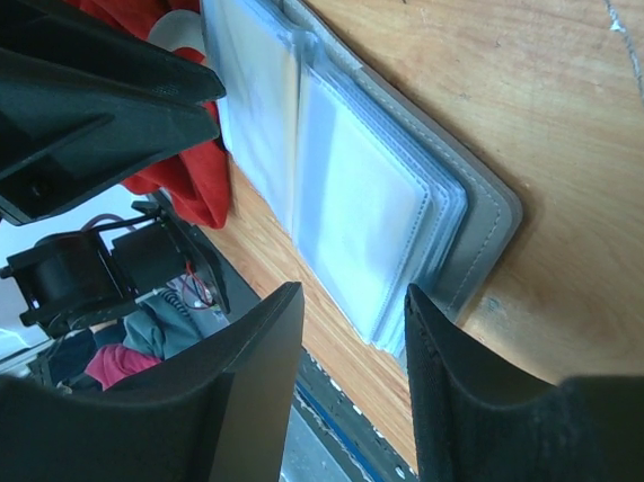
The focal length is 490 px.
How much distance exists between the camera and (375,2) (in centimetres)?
11.8

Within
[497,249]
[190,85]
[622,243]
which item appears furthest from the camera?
[190,85]

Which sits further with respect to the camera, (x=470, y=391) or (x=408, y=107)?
(x=408, y=107)

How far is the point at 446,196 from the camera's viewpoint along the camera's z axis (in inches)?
4.43

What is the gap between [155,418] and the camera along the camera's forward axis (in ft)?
0.168

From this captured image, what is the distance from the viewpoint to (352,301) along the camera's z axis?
18.1 centimetres

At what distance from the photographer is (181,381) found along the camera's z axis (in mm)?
77

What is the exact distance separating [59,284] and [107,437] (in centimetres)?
44.9

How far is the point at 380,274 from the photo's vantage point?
0.154m

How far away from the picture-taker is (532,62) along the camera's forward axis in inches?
3.45

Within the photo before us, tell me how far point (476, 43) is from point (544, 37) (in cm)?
1.6

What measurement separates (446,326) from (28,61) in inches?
6.26

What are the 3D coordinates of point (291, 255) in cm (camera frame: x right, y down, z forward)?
(-1.5, 0.7, 26.5)

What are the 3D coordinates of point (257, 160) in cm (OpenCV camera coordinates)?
(-2.7, -3.4, 20.9)

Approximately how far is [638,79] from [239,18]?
0.130 metres

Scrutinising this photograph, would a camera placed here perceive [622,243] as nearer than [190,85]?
Yes

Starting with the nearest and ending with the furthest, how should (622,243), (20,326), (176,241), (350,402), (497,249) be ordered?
1. (622,243)
2. (497,249)
3. (350,402)
4. (20,326)
5. (176,241)

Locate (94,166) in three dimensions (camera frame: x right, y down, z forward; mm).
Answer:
(-88, -29, 197)

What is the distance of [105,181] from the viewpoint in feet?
0.650

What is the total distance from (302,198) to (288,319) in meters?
0.069

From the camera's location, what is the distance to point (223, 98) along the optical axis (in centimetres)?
21.0

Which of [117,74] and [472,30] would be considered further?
[117,74]

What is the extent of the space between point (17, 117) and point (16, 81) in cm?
1.7
